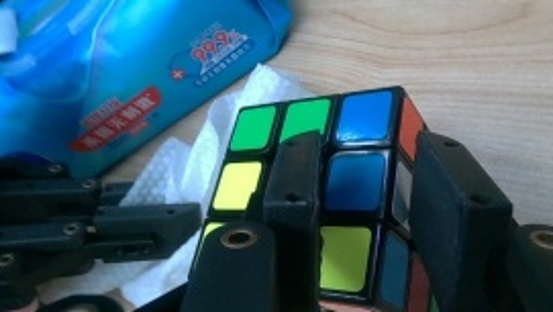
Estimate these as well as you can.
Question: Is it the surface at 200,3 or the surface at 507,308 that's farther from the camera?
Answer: surface at 200,3

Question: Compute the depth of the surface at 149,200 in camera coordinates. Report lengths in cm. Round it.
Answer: 19

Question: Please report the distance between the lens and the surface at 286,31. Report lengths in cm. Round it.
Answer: 25

